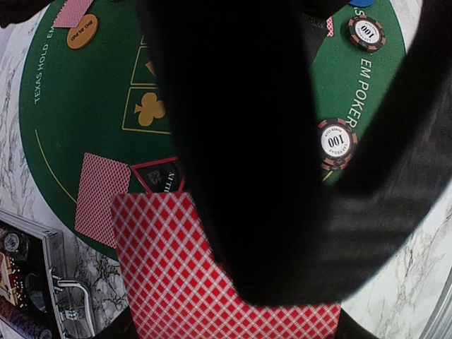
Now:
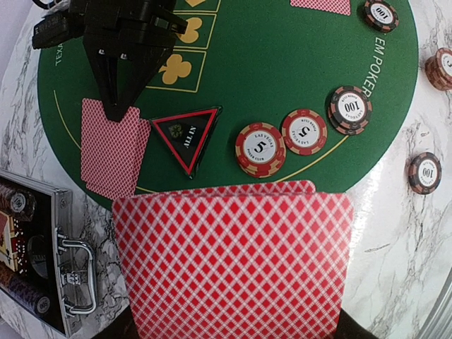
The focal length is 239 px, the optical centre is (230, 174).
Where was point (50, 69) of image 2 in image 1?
[30, 107]
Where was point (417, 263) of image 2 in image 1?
[408, 288]
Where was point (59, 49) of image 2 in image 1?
[37, 86]
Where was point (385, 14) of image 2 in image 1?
[371, 32]
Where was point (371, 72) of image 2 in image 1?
[357, 99]
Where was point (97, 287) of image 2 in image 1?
[95, 321]
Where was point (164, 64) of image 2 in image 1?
[139, 104]
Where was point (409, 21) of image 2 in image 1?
[397, 36]
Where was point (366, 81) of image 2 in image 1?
[352, 110]
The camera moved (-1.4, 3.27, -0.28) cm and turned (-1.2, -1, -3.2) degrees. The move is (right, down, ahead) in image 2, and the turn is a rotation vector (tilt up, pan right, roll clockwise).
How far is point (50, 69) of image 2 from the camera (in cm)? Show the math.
In image 1: (30, 107)
Lens distortion: too large to triangulate
Estimated depth ≈ 23.5 cm
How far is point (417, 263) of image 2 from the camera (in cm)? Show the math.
In image 1: (408, 288)
Lens distortion: too large to triangulate
Estimated depth ≈ 18.7 cm
